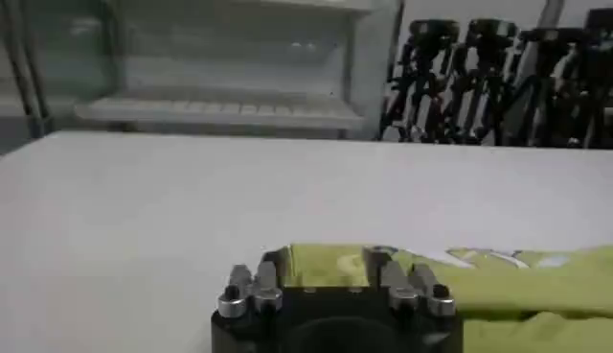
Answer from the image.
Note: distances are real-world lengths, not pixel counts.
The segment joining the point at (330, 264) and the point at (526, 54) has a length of 157.5 cm.
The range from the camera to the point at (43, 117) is 83.2 cm.
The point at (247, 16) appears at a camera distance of 120.2 cm.
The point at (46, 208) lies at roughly 33.2 cm from the camera.
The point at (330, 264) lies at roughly 27.5 cm from the camera.
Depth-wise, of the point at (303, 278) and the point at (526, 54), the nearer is the point at (303, 278).
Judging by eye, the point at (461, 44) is 114.9 cm from the camera.
